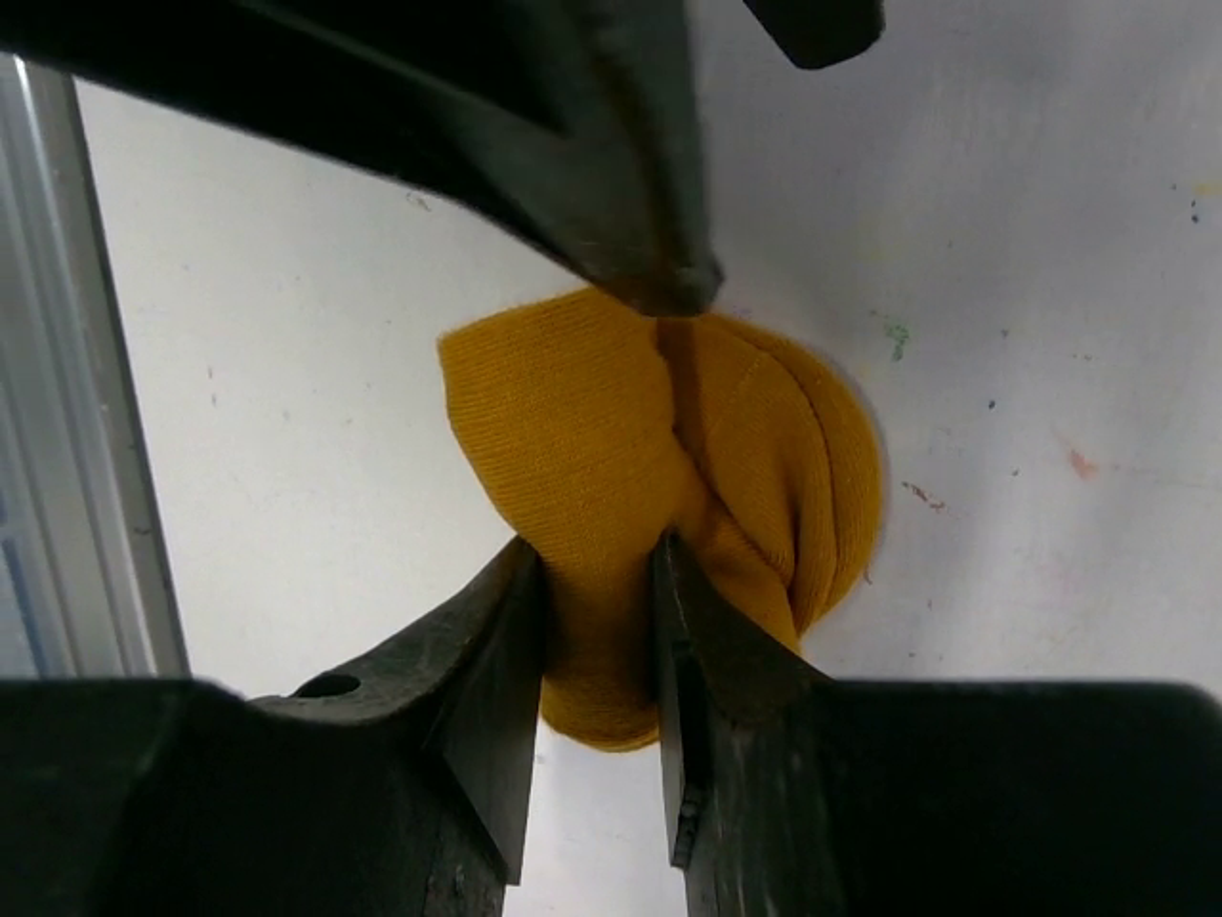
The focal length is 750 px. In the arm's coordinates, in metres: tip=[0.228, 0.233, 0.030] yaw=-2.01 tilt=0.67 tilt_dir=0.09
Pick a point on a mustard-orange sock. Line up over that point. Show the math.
Mustard-orange sock: pixel (631, 442)
Spot straight below the gripper: (599, 547)
Error right in the picture ≈ 0.011 m
Error up in the picture ≈ 0.027 m
Picture right, in the arm's axes = (cos(yaw), sin(yaw)) = (cos(-2.01), sin(-2.01)) = (-0.425, -0.905)
Picture up, in the arm's axes = (-sin(yaw), cos(yaw)) = (0.905, -0.425)
Move = error right · picture right + error up · picture up = 0.011 · (-0.425, -0.905) + 0.027 · (0.905, -0.425) = (0.020, -0.021) m
Target = tip + move = (0.228, 0.233) + (0.020, -0.021) = (0.248, 0.212) m
Length of the move = √(0.020² + (-0.021)²) = 0.029 m
Lined up before the move (within 0.02 m)? 0.029 ≥ 0.02, so no
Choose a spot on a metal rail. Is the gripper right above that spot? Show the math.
Metal rail: pixel (77, 383)
Spot straight below the gripper: (599, 547)
Error right in the picture ≈ -0.189 m
Error up in the picture ≈ 0.015 m
Picture right, in the arm's axes = (cos(yaw), sin(yaw)) = (cos(-2.01), sin(-2.01)) = (-0.425, -0.905)
Picture up, in the arm's axes = (-sin(yaw), cos(yaw)) = (0.905, -0.425)
Move = error right · picture right + error up · picture up = -0.189 · (-0.425, -0.905) + 0.015 · (0.905, -0.425) = (0.094, 0.165) m
Target = tip + move = (0.228, 0.233) + (0.094, 0.165) = (0.322, 0.398) m
Length of the move = √(0.094² + 0.165²) = 0.190 m
Lined up (within 0.02 m)? 0.190 ≥ 0.02, so no
